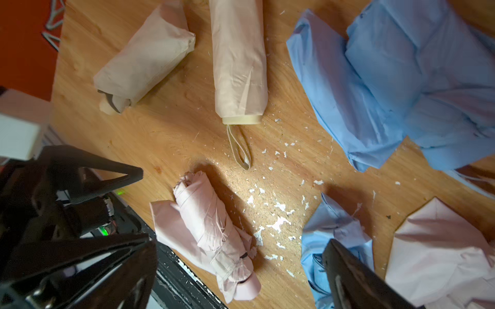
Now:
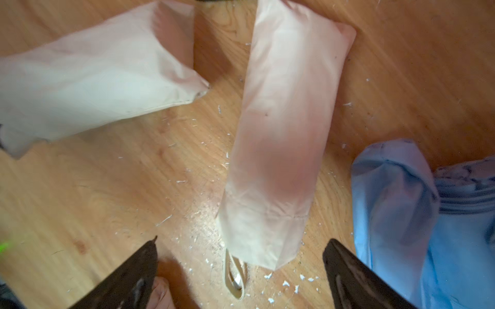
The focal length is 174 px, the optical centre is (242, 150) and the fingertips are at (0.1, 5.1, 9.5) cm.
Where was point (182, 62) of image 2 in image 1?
[178, 26]
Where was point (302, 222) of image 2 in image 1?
[257, 87]
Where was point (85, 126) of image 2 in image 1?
[145, 84]
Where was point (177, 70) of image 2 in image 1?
[176, 31]
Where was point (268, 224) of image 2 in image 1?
[235, 90]
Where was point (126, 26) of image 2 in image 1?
[150, 21]
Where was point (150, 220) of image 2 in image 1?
[189, 139]
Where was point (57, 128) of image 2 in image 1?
[133, 90]
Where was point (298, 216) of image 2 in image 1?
[252, 83]
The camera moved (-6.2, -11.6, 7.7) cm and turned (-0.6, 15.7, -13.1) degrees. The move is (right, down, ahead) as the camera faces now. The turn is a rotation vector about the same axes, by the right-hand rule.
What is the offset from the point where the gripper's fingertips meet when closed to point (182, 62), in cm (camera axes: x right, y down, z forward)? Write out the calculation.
Same point in image 1: (178, 26)
Lens distortion: small, but non-square pixels can throw off triangulation
Depth by eye ≈ 11.8 cm
Right of the camera ≈ -4.1 cm
Down from the camera ≈ -5.6 cm
From the fingertips = (right, down, depth) - fingertips = (-4.1, -5.6, 11.8) - (0.1, 5.1, 9.5) = (-4.2, -10.7, 2.3) cm
Between the fingers? no
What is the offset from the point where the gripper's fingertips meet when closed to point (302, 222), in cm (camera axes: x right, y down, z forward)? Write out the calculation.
Same point in image 1: (257, 87)
Lens distortion: small, but non-square pixels can throw off triangulation
Depth by eye ≈ 11.3 cm
Right of the camera ≈ 3.9 cm
Down from the camera ≈ 4.4 cm
From the fingertips = (right, down, depth) - fingertips = (3.9, 4.4, 11.3) - (0.1, 5.1, 9.5) = (3.8, -0.7, 1.8) cm
Between the fingers? no
